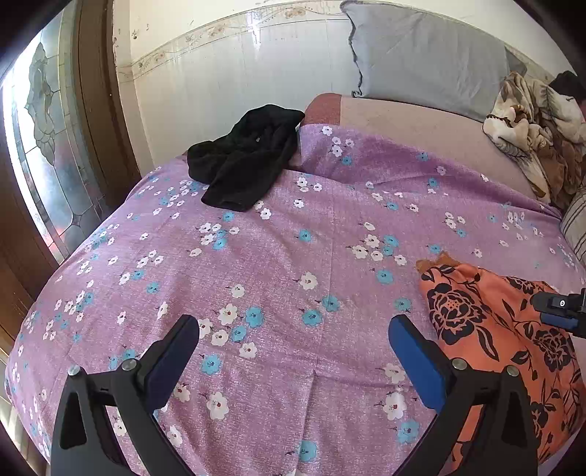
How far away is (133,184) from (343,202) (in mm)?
1007

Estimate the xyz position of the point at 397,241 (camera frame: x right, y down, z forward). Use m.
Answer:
(0.162, -0.016, 0.320)

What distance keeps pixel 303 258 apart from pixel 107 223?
1.756 ft

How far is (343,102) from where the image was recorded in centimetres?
46.7

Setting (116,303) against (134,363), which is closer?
(134,363)

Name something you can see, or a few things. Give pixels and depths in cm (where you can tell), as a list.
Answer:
- crumpled black garment (244,157): 44.2 cm
- grey pillow (427,51)
- rumpled patterned blanket (531,129)

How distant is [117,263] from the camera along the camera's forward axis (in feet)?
1.058

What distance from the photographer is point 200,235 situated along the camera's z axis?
1.195ft

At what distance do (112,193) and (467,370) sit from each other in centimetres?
116.2

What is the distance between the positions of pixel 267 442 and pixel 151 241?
0.379 m

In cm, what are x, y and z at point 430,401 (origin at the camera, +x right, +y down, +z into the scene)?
(5.1, 5.5, 5.7)

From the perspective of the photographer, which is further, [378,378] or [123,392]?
[378,378]

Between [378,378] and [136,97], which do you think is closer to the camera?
[378,378]

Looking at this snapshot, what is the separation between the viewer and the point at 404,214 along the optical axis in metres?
0.364

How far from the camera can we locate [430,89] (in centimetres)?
40.6

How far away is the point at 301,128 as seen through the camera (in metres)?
0.494

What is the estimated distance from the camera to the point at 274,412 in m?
0.159

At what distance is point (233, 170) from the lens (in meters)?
0.433
